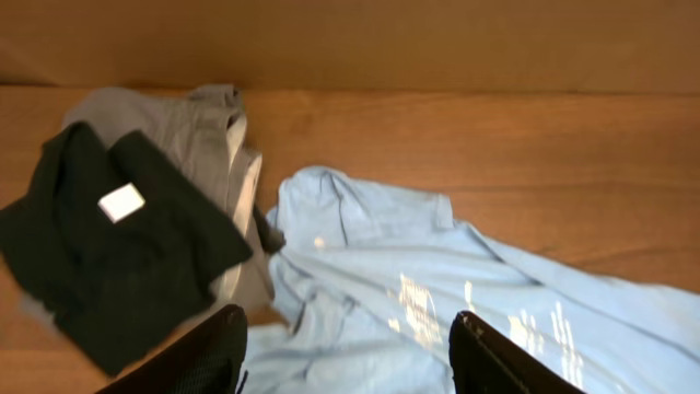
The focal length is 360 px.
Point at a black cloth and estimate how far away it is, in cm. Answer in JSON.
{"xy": [120, 275], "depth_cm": 36.3}
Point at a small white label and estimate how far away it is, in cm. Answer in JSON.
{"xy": [123, 201], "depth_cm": 37.3}
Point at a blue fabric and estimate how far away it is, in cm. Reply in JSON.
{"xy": [383, 266], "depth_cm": 47.7}
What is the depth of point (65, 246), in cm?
36.7
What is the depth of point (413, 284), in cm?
47.2
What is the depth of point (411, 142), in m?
0.54
